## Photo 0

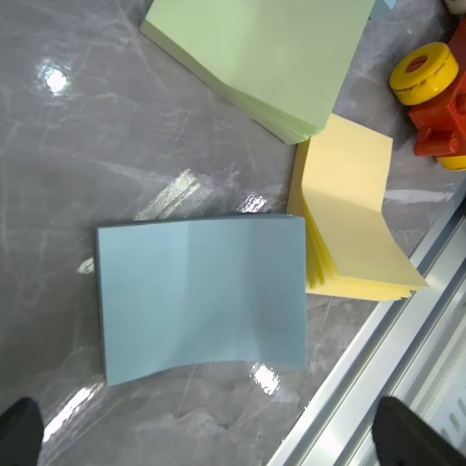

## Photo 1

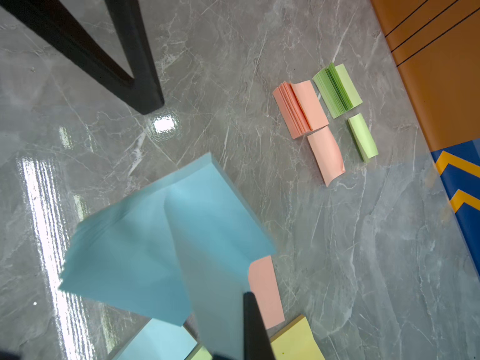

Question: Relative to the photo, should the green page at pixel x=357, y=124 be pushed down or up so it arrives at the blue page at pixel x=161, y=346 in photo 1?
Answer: down

